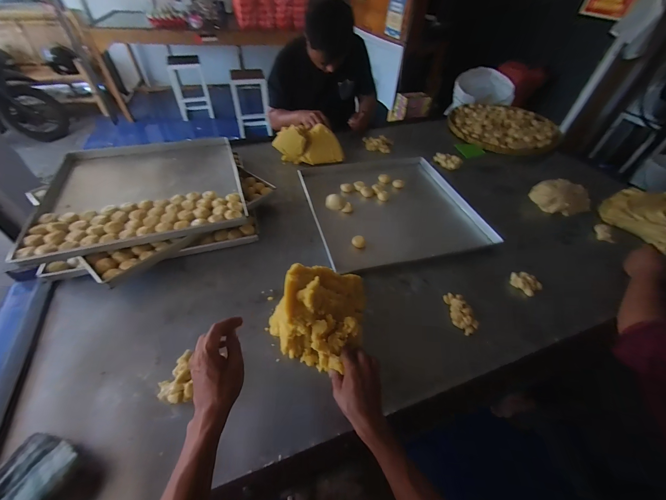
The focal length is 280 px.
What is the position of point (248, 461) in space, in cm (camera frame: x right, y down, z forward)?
(-13.9, 34.9, 46.2)

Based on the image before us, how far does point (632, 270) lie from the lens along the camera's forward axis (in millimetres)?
696

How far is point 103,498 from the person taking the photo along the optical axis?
1.381 feet

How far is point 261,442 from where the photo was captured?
0.48m

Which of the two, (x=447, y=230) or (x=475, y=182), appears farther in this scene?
(x=475, y=182)

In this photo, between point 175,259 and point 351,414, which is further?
point 175,259

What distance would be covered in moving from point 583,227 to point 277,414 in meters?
1.06

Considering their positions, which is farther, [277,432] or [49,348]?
[49,348]

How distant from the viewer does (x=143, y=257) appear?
678 millimetres

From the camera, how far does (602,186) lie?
0.99m

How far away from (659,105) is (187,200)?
2.58 m

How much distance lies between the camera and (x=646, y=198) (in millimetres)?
866

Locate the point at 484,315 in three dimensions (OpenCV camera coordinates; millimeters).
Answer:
(345, 149, 637)

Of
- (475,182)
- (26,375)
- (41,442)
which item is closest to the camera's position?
(41,442)

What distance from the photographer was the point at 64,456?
424 mm

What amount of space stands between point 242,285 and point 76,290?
0.38m

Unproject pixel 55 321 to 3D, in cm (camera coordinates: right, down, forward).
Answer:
(-60.0, 15.4, 60.5)

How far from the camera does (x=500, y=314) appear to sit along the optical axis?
61.5 centimetres

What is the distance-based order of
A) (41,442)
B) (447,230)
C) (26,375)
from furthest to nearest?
(447,230)
(26,375)
(41,442)

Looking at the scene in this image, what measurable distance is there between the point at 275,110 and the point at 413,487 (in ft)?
4.54

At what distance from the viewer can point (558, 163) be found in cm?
117.5

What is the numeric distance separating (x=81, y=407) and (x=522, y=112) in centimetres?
189.3

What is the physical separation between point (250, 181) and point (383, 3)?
85.25 inches
